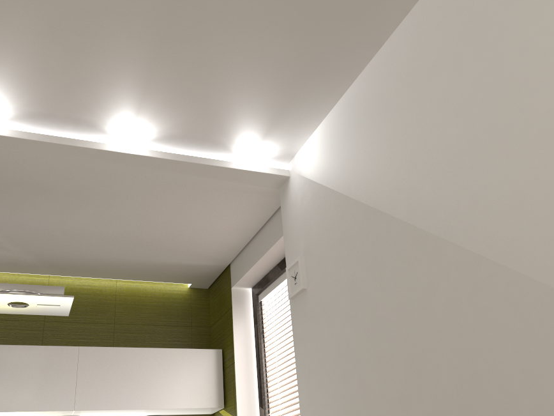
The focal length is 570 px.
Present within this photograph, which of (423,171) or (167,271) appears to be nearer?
(423,171)

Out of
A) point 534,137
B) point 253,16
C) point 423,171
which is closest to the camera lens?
point 534,137

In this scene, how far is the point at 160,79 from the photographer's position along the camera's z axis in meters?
2.57

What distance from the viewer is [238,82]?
8.64 ft

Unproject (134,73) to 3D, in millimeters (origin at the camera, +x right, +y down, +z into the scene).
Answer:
(-639, -600, 2518)

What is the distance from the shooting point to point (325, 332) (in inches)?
106

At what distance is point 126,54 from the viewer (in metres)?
2.41

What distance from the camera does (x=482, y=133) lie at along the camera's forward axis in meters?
1.86

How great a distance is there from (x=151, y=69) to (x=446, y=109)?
1280 millimetres

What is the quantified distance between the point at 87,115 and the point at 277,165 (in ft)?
3.65

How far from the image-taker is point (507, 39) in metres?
1.80

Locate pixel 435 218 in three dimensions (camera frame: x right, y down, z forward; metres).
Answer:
(0.57, 0.04, 2.03)

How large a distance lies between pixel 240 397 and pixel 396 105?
256 centimetres

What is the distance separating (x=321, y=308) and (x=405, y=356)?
2.29ft

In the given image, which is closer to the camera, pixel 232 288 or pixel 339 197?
pixel 339 197

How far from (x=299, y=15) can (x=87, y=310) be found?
3095 millimetres

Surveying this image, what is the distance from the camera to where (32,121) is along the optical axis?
2763 mm

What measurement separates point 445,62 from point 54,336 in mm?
3496

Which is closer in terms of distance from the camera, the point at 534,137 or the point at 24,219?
the point at 534,137

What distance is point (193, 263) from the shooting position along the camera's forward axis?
4.37 m

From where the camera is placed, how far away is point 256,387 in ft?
13.5

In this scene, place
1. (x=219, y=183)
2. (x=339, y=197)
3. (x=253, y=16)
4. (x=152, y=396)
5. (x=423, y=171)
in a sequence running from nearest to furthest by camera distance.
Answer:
(x=423, y=171) → (x=253, y=16) → (x=339, y=197) → (x=219, y=183) → (x=152, y=396)

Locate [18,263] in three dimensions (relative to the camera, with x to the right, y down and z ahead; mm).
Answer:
(-1887, 406, 4095)
